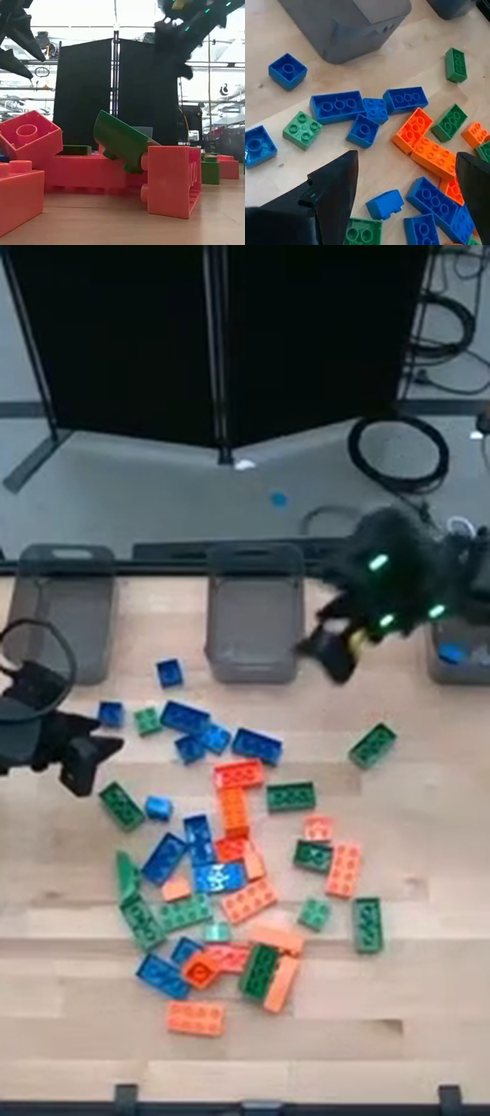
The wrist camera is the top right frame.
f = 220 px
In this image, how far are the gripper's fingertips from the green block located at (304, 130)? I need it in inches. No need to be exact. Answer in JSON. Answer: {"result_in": 7}
